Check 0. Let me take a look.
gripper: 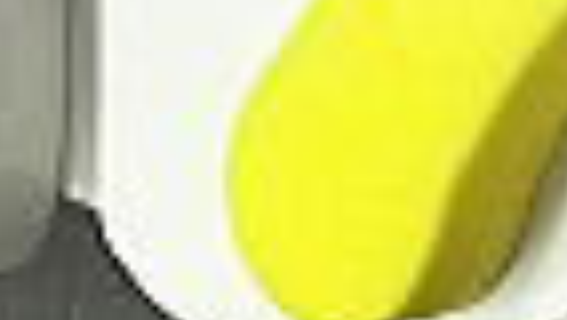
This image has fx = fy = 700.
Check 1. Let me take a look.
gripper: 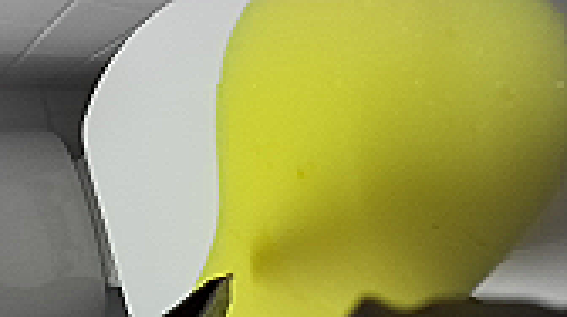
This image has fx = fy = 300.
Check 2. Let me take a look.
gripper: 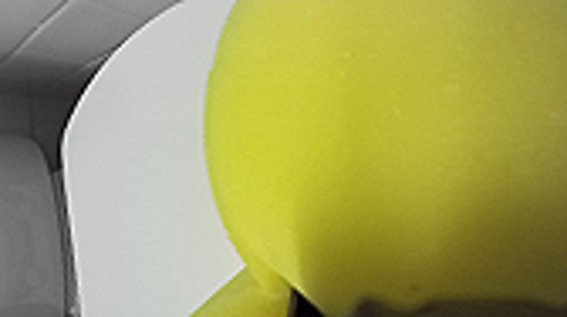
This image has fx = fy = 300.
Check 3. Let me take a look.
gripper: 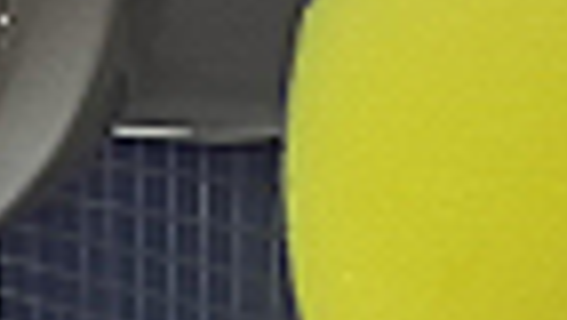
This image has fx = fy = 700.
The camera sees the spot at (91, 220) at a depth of 97.7 cm.
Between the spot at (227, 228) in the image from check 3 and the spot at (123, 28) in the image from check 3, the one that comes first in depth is the spot at (123, 28) in the image from check 3.
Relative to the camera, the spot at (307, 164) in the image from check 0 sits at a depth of 26.9 cm.
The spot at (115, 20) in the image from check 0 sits 54.2 cm from the camera.
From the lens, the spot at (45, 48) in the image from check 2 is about 35.5 cm away.
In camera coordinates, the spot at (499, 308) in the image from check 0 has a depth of 26.6 cm.
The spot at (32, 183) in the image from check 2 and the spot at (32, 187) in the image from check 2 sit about 0.4 cm from each other.
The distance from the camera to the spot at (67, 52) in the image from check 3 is 32.7 cm.
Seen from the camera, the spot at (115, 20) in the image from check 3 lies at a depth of 33.2 cm.
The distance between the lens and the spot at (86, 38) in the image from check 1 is 37.2 cm.
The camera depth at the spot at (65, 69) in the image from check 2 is 41.7 cm.
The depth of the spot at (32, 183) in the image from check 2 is 33.3 cm.
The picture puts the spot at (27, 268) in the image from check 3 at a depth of 107.1 cm.
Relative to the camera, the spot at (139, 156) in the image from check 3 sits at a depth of 90.6 cm.
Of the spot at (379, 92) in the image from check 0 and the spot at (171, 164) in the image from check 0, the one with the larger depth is the spot at (171, 164) in the image from check 0.
